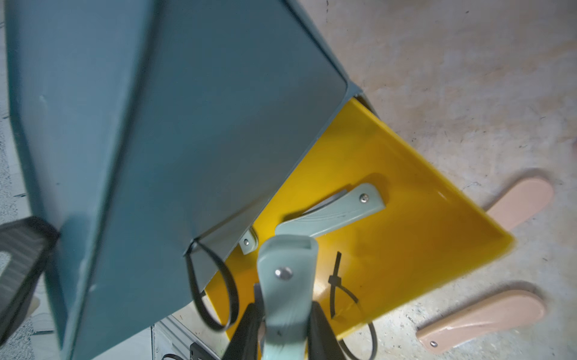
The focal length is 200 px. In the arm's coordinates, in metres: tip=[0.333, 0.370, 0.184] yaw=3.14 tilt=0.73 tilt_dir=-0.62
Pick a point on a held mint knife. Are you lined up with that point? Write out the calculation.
Held mint knife: pixel (285, 274)
Going straight down, the gripper lands at: (286, 304)
Gap right in the picture ≈ 0.010 m
Gap up in the picture ≈ 0.022 m
Picture right, in the arm's axes = (cos(yaw), sin(yaw)) = (cos(3.14), sin(3.14)) = (-1.000, 0.002)
Picture up, in the arm's axes = (-sin(yaw), cos(yaw)) = (-0.002, -1.000)
Move = gap right * picture right + gap up * picture up = 0.010 * (-1.000, 0.002) + 0.022 * (-0.002, -1.000) = (-0.010, -0.022) m
New position = tip + move = (0.333, 0.370) + (-0.010, -0.022) = (0.323, 0.348) m
Length of the move = sqrt((-0.010)^2 + (-0.022)^2) = 0.024 m
Lined up (within 0.02 m)? 0.024 >= 0.02, so no
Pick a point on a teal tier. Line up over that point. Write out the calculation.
Teal tier: pixel (240, 120)
Going straight down, the gripper lands at: (286, 304)
Gap right in the picture ≈ 0.009 m, after correcting for the viewing angle (in raw pixels, the point is left of the landing spot)
Gap up in the picture ≈ 0.072 m
Picture right, in the arm's axes = (cos(yaw), sin(yaw)) = (cos(3.14), sin(3.14)) = (-1.000, 0.002)
Picture up, in the arm's axes = (-sin(yaw), cos(yaw)) = (-0.002, -1.000)
Move = gap right * picture right + gap up * picture up = 0.009 * (-1.000, 0.002) + 0.072 * (-0.002, -1.000) = (-0.009, -0.072) m
New position = tip + move = (0.333, 0.370) + (-0.009, -0.072) = (0.324, 0.298) m
Length of the move = sqrt((-0.009)^2 + (-0.072)^2) = 0.073 m
Lined up already (within 0.02 m)? 0.073 >= 0.02, so no
